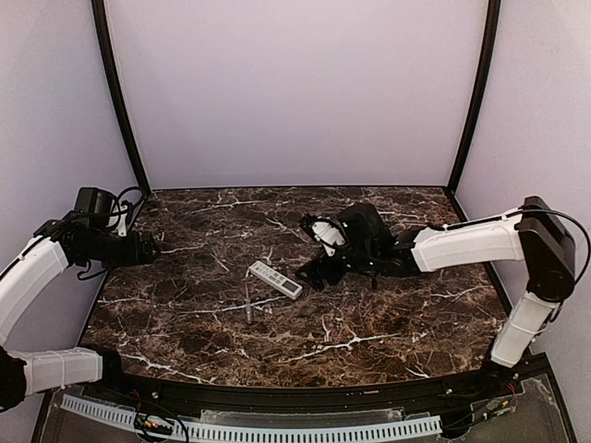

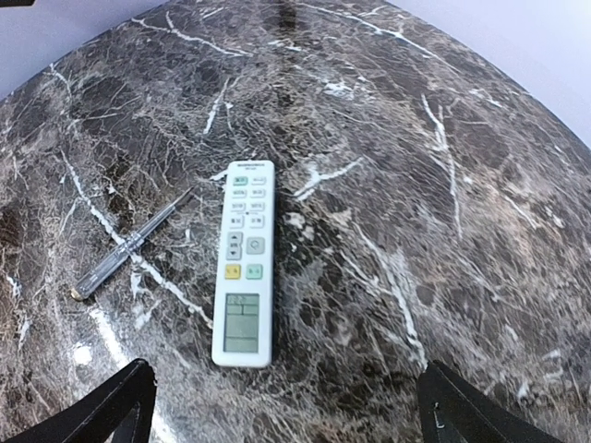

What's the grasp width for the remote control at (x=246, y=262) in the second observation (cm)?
~3.6 cm.

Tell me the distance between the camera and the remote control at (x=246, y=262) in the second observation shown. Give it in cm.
~20.2 cm.

